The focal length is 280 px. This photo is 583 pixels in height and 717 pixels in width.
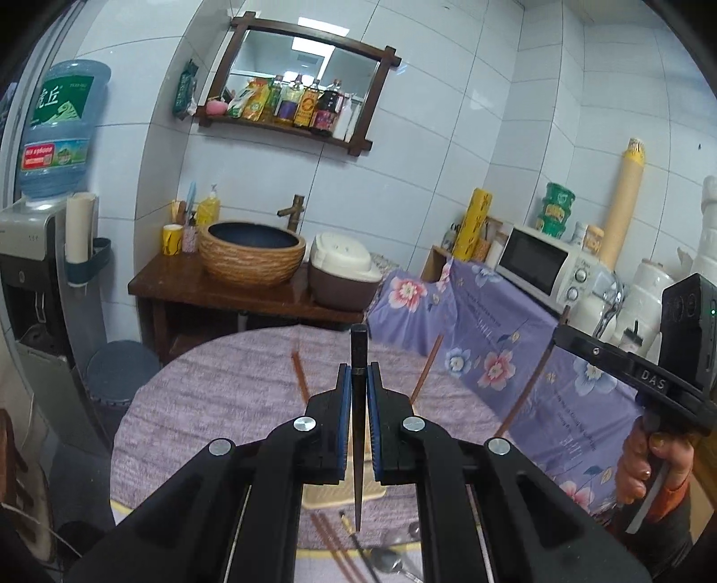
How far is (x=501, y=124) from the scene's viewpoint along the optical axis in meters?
1.169

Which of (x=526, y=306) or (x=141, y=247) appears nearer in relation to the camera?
(x=141, y=247)

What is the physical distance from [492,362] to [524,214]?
706 millimetres

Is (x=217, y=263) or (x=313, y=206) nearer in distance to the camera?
(x=217, y=263)

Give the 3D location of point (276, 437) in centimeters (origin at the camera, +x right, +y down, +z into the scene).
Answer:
(-2.4, 4.0, 7.1)

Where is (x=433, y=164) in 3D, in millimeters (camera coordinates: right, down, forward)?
(365, -672, 1204)

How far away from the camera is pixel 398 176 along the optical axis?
119.0 cm

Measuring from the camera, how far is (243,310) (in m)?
0.770

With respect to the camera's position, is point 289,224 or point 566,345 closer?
point 566,345

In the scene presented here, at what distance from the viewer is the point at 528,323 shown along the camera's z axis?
824 mm

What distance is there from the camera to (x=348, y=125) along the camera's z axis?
37.91 inches

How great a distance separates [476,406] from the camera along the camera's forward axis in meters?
0.598

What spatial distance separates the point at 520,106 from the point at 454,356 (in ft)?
4.511

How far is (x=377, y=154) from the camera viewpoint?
1.112m

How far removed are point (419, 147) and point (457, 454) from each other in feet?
4.442

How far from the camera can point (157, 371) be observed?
691mm

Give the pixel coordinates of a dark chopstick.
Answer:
[357,431]

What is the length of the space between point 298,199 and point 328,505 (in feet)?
3.363
